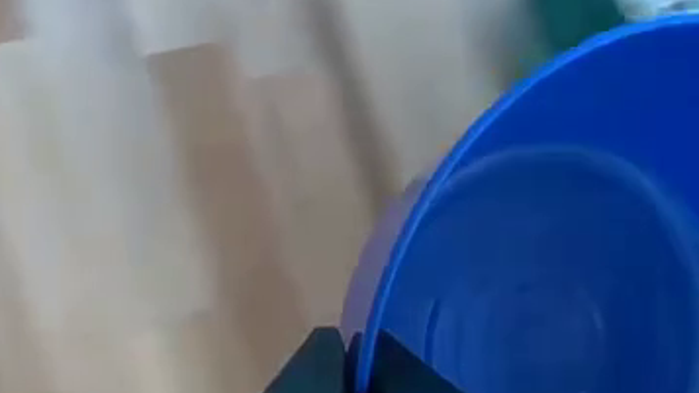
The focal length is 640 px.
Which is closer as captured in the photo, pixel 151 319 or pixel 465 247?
pixel 465 247

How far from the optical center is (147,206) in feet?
0.900

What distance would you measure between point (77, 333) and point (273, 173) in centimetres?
11.3

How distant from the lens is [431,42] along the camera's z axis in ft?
0.953

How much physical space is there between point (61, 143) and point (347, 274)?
14.2cm

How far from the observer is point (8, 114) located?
263 millimetres

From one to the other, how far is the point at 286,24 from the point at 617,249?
217 mm

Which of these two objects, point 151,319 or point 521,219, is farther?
point 151,319

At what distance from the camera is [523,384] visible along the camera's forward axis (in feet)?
0.464

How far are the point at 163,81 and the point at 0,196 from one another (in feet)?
0.288

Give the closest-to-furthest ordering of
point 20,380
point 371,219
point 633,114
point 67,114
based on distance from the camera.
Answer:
point 633,114, point 20,380, point 67,114, point 371,219

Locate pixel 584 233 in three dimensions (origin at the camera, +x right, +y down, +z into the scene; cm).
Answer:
(5.1, 0.8, 14.4)

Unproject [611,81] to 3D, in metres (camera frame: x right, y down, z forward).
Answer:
(0.049, -0.021, 0.125)

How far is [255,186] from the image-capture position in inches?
11.56

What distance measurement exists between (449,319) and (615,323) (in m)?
0.042

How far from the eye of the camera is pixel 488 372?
0.455ft

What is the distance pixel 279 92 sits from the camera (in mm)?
308

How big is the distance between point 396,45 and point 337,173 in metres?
0.065

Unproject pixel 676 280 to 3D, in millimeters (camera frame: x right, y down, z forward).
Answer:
(74, 19, 150)

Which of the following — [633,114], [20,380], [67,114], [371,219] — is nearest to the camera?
[633,114]

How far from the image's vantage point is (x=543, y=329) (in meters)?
0.144

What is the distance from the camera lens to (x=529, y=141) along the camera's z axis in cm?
13.4
